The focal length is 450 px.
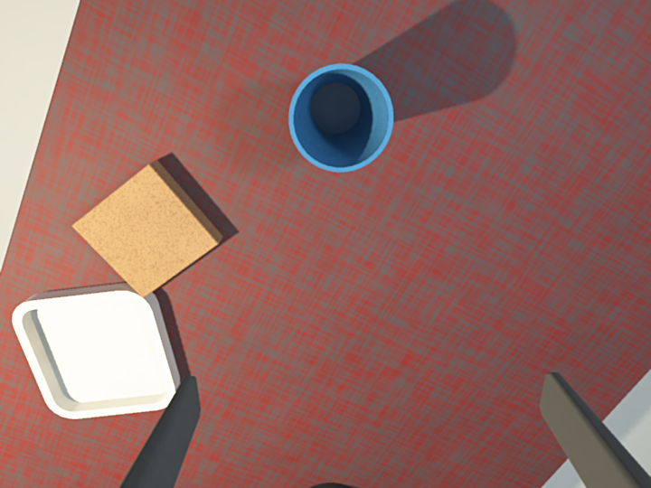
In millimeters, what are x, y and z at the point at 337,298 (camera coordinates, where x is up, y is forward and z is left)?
(-54, 445, -12)

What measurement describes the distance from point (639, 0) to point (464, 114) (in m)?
0.155

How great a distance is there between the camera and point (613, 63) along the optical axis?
37.1cm

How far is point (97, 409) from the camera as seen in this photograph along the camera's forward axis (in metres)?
0.467

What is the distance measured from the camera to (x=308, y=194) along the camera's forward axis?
1.335ft

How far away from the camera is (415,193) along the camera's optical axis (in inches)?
16.06

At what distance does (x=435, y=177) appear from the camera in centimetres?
40.3

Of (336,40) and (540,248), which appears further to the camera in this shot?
(540,248)

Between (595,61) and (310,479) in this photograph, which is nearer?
(595,61)

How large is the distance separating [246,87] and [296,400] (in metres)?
0.324

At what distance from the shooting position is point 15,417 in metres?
0.492

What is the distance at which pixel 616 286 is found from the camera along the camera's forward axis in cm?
44.4

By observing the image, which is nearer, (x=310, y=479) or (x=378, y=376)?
(x=378, y=376)

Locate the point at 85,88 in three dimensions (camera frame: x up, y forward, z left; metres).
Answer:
(0.129, 0.372, 0.198)

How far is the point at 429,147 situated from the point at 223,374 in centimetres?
30.9

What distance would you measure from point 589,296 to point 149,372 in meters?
0.455

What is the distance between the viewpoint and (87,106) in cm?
37.7
